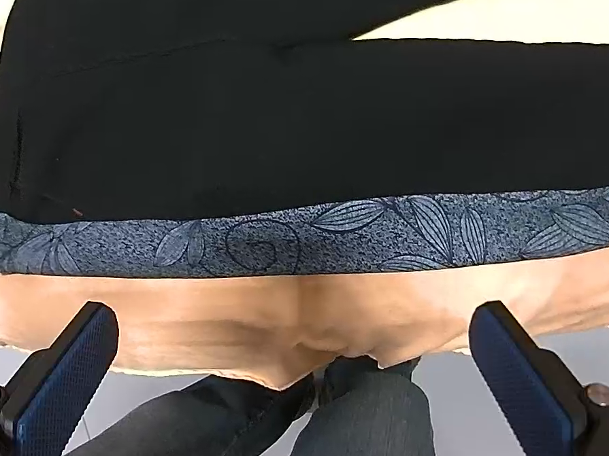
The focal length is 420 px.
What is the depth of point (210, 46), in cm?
31.7
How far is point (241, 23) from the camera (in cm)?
31.7
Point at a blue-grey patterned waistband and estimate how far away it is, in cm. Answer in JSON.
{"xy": [409, 233], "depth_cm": 28.5}
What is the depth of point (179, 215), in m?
0.296
